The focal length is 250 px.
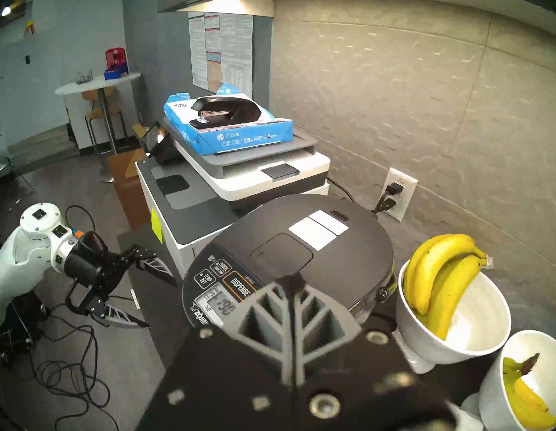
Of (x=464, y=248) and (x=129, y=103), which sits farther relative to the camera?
(x=129, y=103)

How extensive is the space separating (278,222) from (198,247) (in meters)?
0.206

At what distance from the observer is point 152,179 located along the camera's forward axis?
2.023 feet

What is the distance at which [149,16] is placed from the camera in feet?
5.579

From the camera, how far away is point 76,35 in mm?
2370

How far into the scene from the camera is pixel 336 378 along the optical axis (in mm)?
52

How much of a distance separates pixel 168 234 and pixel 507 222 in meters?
0.683

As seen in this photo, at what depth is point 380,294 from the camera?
0.878 feet

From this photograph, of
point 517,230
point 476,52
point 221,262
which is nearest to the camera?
point 221,262

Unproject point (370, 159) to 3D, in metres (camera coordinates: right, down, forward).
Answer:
(0.237, -0.146, 0.613)

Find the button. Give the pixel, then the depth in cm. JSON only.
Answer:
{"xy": [241, 286], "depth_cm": 25.5}

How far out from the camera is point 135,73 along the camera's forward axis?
239.6 cm

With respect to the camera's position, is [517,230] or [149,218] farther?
[149,218]

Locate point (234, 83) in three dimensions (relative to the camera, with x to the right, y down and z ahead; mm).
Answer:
(-191, -569, 1023)

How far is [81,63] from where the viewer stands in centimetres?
260.9

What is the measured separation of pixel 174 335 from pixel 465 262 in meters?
0.611

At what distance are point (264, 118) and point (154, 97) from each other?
2.125 meters

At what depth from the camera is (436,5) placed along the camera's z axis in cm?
35.1
